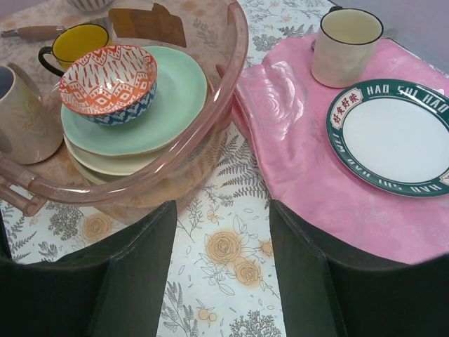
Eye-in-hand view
**Question:** Tell me the sideways distance I'd have to cover to line up with the blue-rimmed plate seen at (x=387, y=126). [meters] Leave out the unit. Use signs: + is right.
**Answer:** 0.239

**Question:** Fingertips to the pink cloth seen at (x=281, y=119), what's the distance? [meters] Leave out the unit.
**Answer:** 0.297

**Question:** how much left or right till im lined up with the yellow mug seen at (x=81, y=38)
[meters] Leave out the unit. Positive means right.
**Answer:** -0.228

**Question:** how far do I still have to push forward to be even with the yellow mug seen at (x=81, y=38)
[meters] Leave out the unit.
**Answer:** 0.358

